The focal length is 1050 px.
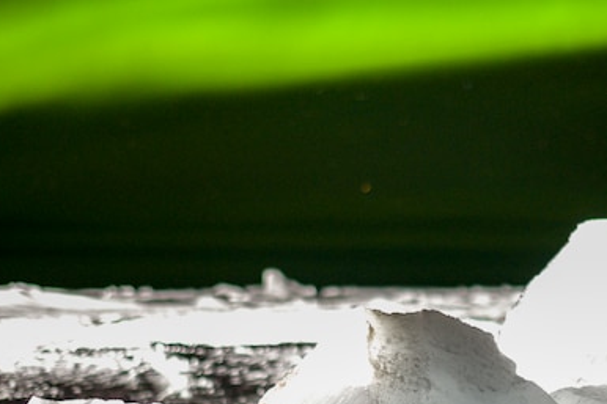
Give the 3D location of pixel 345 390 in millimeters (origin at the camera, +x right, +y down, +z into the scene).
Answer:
(84, 380, 2097)

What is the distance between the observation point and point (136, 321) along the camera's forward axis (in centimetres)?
888

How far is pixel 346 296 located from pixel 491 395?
1156 centimetres

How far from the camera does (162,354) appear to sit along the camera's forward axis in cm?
620

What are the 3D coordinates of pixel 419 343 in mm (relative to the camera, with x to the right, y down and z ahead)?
(225, 277, 2025)

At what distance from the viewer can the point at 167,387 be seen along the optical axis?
4.70 metres

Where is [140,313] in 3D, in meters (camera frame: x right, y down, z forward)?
(-1.51, 1.05, 10.01)

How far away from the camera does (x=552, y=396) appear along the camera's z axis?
85.1 inches

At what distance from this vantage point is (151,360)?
585cm

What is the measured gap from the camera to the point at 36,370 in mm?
5389

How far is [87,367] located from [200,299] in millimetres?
7290

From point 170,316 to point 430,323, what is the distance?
25.4 ft

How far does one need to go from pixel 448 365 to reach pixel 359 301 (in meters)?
9.97

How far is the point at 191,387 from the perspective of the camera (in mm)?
4696

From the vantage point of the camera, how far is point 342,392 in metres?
2.10

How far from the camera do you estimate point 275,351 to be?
6.41m
